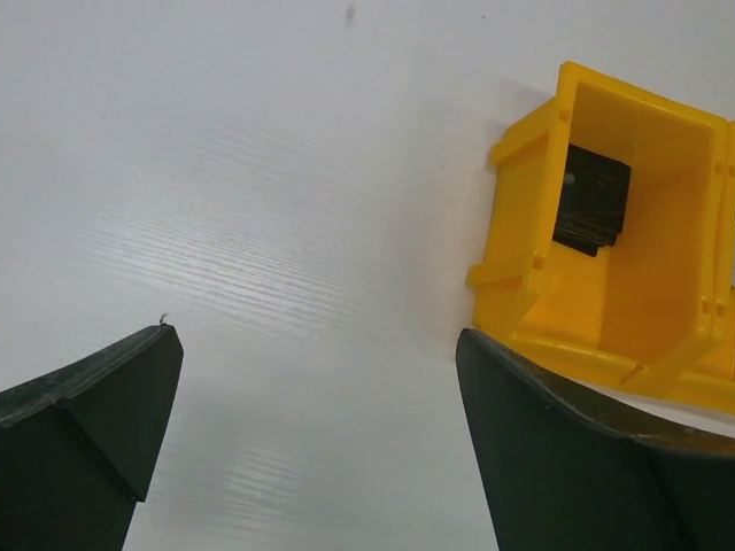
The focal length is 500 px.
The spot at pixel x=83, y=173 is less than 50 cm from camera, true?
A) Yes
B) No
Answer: A
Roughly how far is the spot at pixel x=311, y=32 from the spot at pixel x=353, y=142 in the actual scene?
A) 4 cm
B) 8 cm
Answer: B
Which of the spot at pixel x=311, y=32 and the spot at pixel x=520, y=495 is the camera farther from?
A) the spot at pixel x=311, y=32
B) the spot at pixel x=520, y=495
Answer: A
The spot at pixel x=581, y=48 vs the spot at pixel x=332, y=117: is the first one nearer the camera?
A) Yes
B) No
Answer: B
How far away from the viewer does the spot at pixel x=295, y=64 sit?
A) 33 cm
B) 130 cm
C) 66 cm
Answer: A
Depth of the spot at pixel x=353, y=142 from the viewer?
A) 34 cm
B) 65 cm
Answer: A
